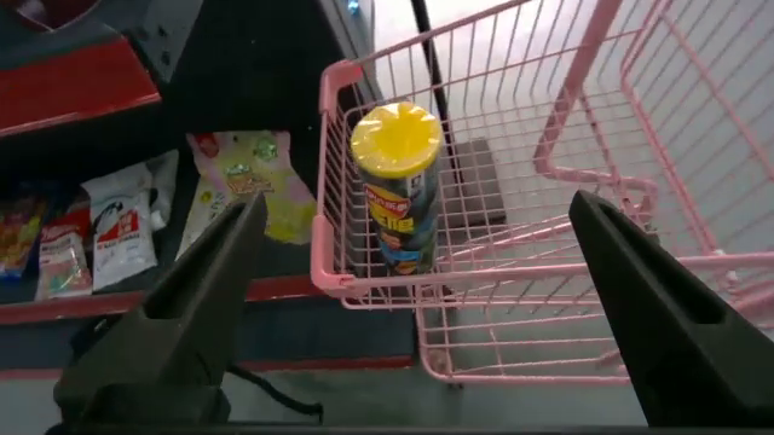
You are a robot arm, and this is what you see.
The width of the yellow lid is 6.7 cm.
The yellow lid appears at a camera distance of 29.9 cm.
